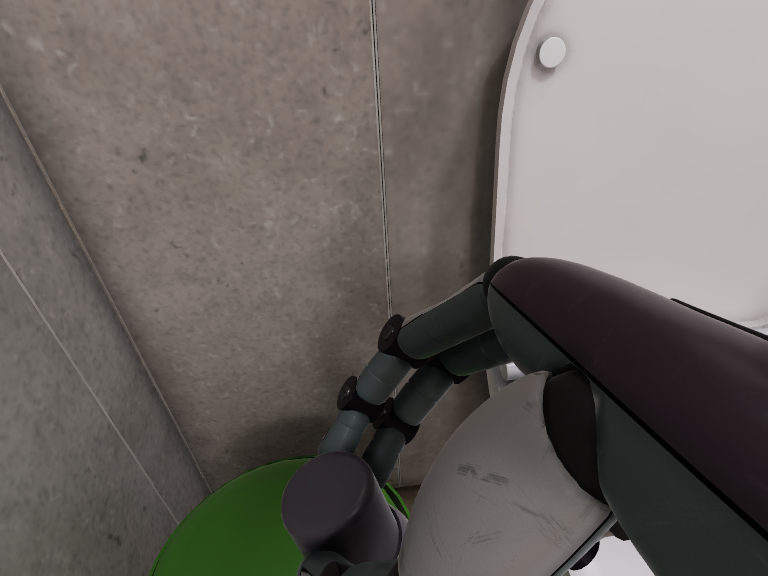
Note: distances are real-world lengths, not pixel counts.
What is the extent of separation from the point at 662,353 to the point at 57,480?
1.649 feet

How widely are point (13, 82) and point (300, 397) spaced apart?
47.4cm

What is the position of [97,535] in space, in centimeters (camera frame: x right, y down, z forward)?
(-28.2, 24.3, 46.5)

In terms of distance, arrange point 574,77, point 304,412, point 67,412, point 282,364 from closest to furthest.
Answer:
point 574,77, point 67,412, point 282,364, point 304,412

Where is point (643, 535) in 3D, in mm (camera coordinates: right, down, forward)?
(34, 33, 62)

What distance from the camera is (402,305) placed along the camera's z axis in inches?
23.50

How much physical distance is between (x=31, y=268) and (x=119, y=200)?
101 mm

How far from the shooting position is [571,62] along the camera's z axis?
38.8 centimetres

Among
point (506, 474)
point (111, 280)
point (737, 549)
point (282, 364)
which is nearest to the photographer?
point (737, 549)

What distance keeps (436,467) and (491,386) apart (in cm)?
48.3

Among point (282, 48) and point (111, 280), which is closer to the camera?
point (282, 48)

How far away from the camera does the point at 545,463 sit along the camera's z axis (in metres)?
0.076

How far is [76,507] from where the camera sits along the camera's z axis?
0.437m

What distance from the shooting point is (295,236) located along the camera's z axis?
1.703ft

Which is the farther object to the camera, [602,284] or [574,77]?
[574,77]

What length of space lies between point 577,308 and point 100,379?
0.540 meters

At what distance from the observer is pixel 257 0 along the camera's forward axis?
384mm

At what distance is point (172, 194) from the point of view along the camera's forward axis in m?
0.474

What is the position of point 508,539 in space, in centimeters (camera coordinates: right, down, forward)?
(2.1, 4.2, 7.9)

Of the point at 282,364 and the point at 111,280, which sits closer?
the point at 111,280

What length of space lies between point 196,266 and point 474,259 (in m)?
0.320

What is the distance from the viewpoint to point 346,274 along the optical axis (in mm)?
558

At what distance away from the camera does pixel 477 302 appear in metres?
0.136
